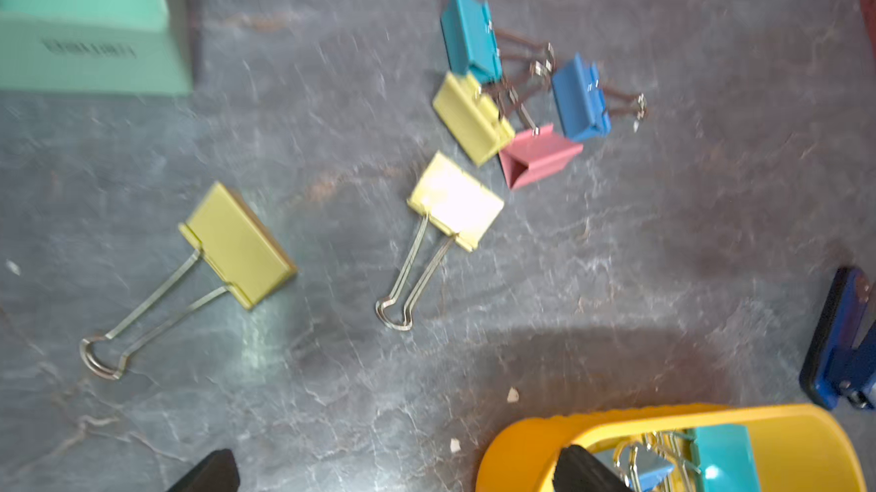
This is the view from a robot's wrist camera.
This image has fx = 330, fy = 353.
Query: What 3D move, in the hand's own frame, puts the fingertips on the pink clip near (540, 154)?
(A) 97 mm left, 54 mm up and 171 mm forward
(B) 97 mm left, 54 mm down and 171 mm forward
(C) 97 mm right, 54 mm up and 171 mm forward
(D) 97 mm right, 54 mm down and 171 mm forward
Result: (C)
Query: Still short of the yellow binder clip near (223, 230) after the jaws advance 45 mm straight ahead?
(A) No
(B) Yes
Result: (B)
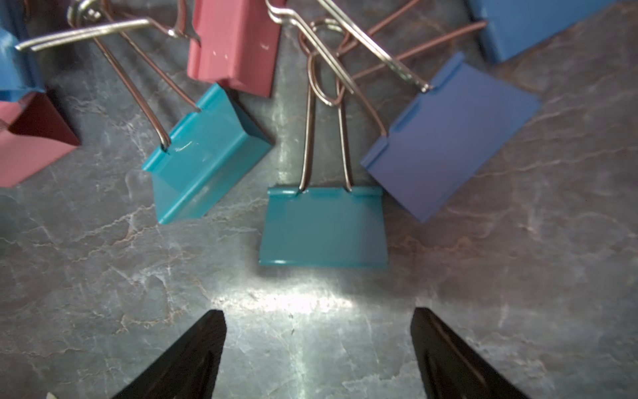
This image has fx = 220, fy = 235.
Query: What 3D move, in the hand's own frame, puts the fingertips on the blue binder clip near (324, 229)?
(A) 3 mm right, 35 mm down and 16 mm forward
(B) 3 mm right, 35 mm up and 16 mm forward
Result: (B)
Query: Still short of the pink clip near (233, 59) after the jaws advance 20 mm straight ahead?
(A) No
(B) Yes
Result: (B)
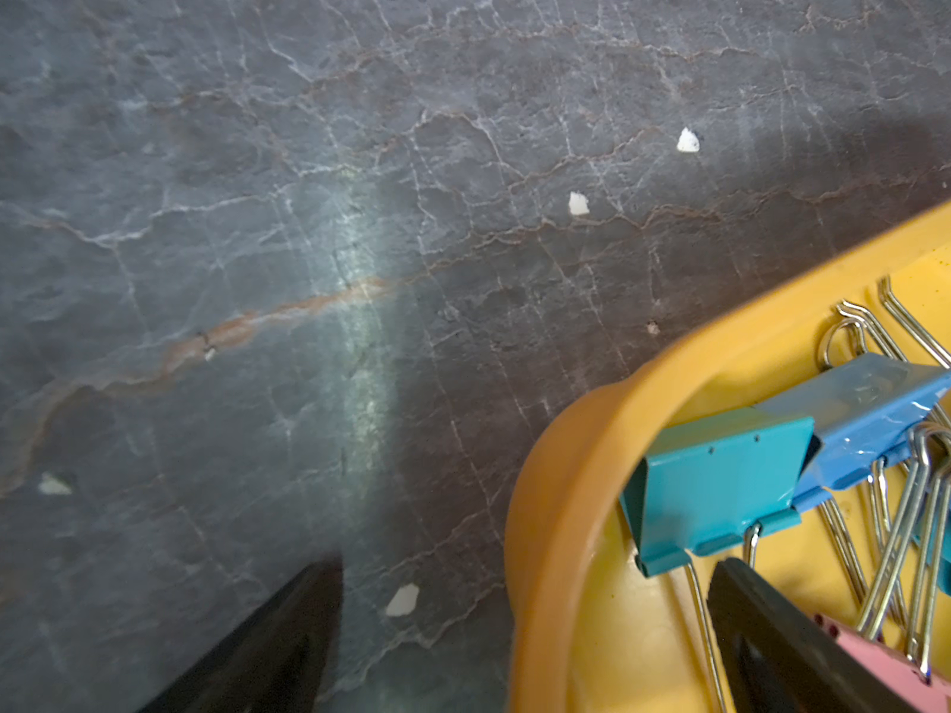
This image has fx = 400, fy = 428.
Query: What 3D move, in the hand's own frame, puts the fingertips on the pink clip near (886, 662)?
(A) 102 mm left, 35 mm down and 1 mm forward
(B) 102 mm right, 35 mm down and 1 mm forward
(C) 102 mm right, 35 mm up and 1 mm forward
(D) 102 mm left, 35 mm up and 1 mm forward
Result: (B)
